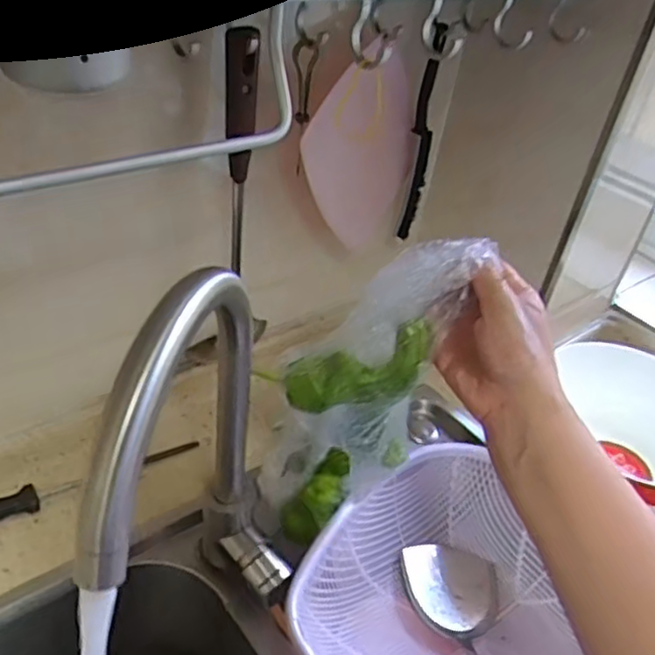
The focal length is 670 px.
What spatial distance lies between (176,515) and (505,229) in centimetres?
47.1

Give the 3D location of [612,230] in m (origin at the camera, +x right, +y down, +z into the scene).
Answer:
(0.358, -0.122, 0.842)

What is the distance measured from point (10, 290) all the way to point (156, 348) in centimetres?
30.5

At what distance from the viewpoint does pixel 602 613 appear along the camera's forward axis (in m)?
0.345

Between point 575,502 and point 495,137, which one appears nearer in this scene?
point 575,502

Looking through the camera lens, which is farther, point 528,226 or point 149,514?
point 528,226

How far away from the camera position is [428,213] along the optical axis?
881 millimetres

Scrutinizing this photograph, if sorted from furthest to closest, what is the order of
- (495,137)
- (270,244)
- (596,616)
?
(495,137) → (270,244) → (596,616)

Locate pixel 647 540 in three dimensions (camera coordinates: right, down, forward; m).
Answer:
(0.166, 0.110, 0.347)

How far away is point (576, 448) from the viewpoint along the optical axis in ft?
1.221

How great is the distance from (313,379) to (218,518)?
16.3 centimetres

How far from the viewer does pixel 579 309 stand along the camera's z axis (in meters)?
0.841

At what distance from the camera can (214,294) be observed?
33.8 cm

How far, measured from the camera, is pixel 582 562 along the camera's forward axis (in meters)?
0.355

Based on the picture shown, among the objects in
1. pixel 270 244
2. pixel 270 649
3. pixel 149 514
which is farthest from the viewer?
pixel 270 244

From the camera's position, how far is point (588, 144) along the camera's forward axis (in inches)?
24.95

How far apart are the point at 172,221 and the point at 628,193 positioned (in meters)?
0.549

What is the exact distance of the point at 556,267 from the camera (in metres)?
0.706

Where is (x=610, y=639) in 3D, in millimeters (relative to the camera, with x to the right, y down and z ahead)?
(144, 158, 340)

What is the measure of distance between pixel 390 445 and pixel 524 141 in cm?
38.5

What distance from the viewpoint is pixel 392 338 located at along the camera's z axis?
45.6cm

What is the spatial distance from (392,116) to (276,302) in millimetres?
229

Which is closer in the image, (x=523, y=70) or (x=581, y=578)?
(x=581, y=578)
